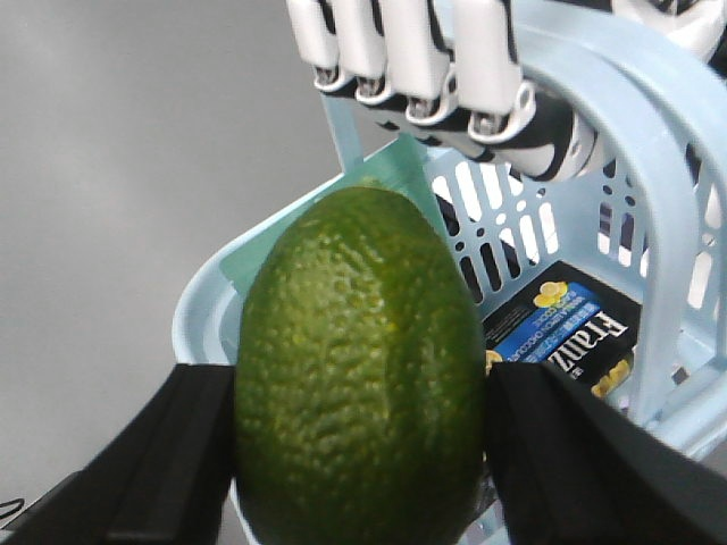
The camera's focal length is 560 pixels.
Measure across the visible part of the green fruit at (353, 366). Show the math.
Real span ≈ 5.0 cm
Edge pixels: (237, 366), (482, 366)
Apparent span = 482 - 237 = 245 px
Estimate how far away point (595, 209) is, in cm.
42.4
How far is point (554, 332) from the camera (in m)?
0.406
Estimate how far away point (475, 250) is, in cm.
43.0
